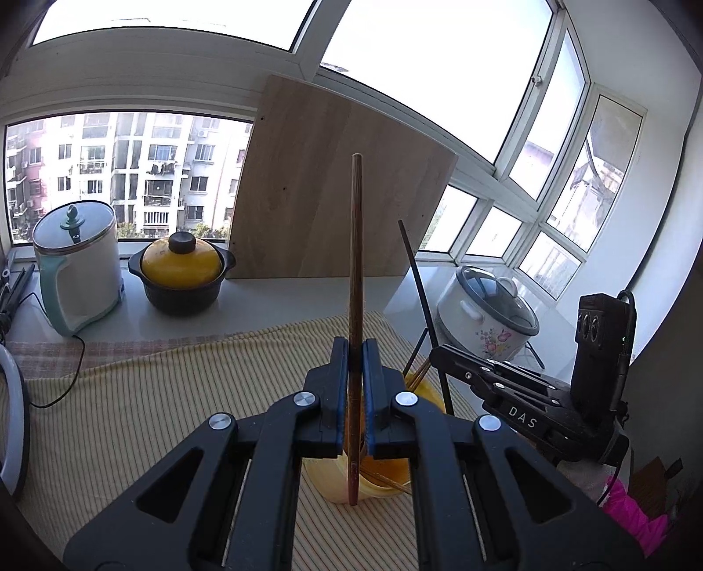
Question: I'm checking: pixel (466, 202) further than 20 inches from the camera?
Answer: yes

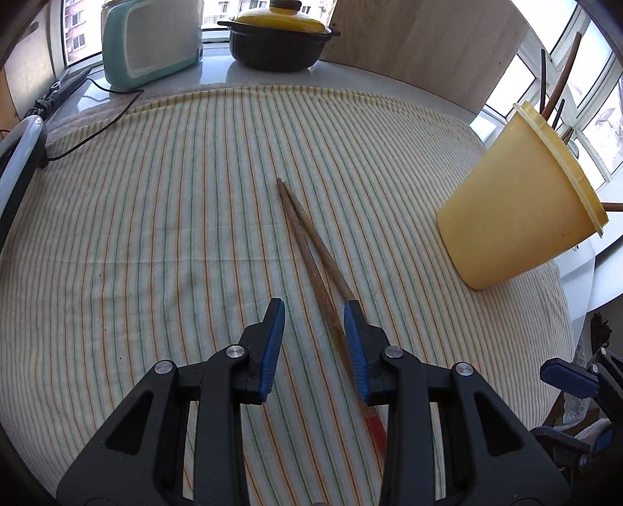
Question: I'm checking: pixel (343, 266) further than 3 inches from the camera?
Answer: yes

